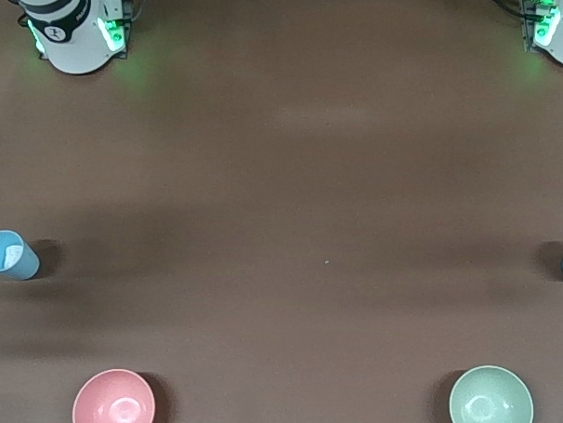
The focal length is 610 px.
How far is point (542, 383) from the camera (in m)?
1.040
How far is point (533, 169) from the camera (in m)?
1.182
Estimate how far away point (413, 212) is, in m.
1.156
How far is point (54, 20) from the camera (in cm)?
113.9
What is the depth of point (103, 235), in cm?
115.6
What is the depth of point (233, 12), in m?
1.322
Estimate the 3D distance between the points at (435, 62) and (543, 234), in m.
0.427
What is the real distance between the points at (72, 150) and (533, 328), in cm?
95.4
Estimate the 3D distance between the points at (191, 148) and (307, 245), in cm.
31.5
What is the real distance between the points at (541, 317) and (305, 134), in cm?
56.9
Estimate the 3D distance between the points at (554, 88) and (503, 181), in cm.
24.9
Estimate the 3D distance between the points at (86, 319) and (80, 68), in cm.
54.5
